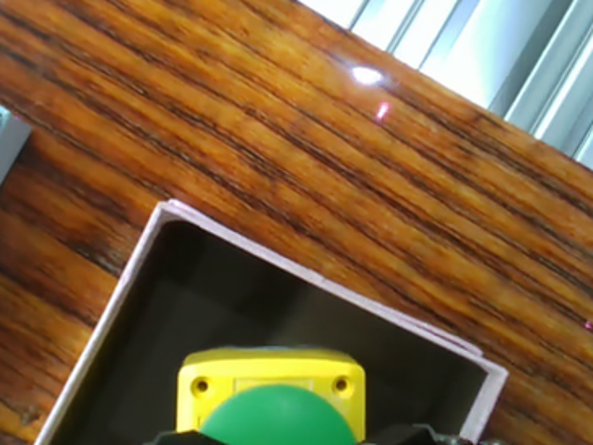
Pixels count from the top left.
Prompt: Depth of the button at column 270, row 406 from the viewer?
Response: Approx. 231 mm.

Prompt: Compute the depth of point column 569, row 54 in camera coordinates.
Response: Approx. 358 mm.

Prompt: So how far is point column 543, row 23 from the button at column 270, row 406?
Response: Approx. 239 mm.

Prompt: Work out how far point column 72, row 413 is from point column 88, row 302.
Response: Approx. 50 mm.

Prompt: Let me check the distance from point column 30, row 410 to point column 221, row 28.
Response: Approx. 198 mm.

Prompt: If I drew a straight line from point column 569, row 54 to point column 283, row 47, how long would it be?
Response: Approx. 139 mm.

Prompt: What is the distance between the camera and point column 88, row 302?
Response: Approx. 339 mm.

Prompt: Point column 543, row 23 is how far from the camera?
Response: Approx. 359 mm.

